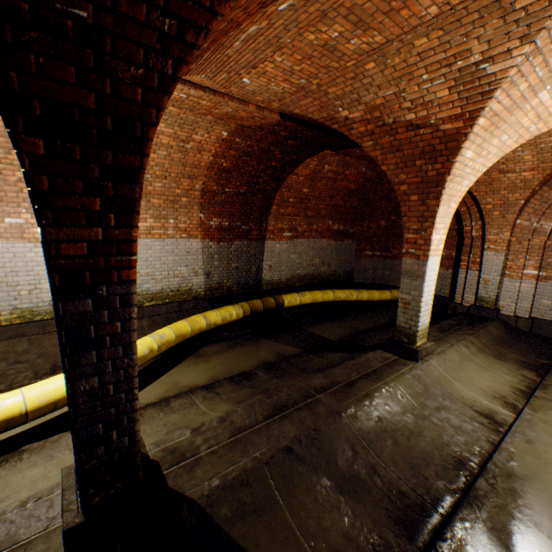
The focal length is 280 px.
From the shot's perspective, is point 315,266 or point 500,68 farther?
point 315,266

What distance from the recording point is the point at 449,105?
3.54m

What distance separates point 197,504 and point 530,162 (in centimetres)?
877

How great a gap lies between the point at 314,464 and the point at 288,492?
1.34 feet

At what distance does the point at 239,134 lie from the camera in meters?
6.05

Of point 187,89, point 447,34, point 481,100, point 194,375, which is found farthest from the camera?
point 194,375

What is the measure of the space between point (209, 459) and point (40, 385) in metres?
2.39

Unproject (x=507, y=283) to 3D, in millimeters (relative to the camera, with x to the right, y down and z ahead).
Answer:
(6404, 203, 7633)

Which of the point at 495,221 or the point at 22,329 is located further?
the point at 495,221

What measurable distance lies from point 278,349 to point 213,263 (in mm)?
3076

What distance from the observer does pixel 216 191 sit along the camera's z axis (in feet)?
23.6

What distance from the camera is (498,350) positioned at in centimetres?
615

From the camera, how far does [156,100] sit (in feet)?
5.48

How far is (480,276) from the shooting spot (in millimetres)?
7926

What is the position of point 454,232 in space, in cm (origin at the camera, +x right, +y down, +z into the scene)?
(595, -145, 922)

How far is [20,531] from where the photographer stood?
2053 millimetres

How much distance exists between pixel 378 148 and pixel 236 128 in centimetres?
300

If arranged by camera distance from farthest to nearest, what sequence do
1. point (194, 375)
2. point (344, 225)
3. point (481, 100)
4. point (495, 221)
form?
point (344, 225) → point (495, 221) → point (194, 375) → point (481, 100)

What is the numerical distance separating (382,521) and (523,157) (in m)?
7.70

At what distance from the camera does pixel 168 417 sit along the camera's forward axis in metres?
3.76

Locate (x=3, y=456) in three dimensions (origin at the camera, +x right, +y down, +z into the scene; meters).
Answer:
(-3.05, 2.02, 3.09)

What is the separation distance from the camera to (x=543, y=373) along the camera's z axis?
546 cm

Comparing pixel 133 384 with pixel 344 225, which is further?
pixel 344 225
